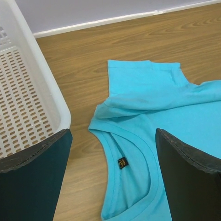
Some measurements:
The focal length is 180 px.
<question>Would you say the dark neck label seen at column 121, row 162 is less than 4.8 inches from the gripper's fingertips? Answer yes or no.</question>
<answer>No.</answer>
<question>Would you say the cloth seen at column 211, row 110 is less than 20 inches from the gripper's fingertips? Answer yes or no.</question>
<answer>Yes.</answer>
